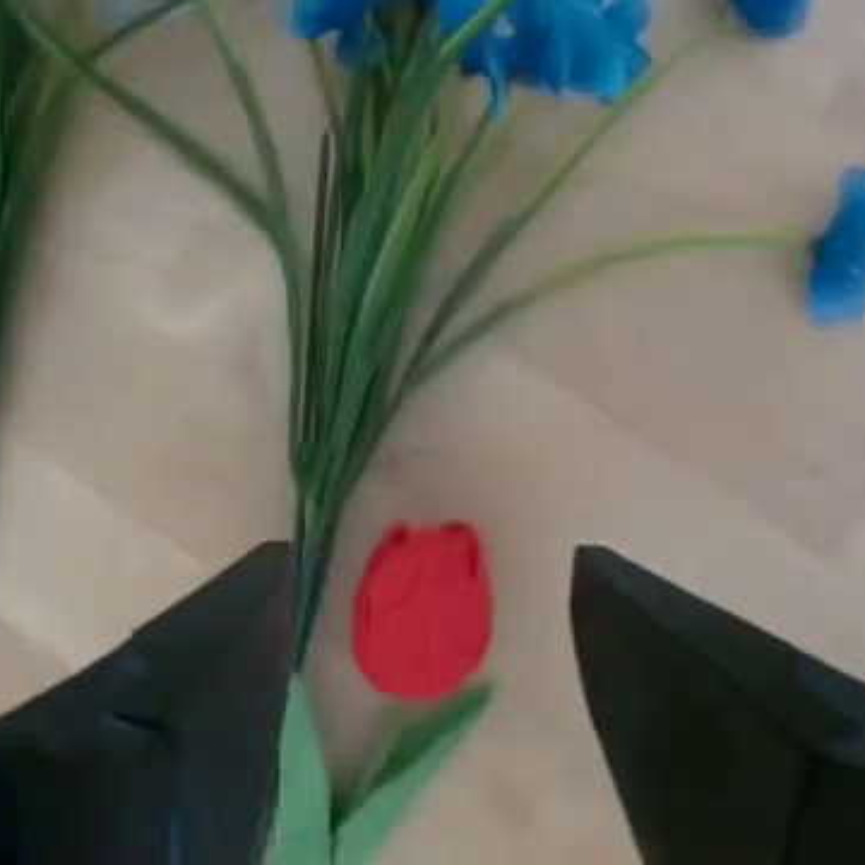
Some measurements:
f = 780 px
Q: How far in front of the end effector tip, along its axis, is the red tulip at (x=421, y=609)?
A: 2.5in or so.
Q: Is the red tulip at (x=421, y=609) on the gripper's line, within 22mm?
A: nope
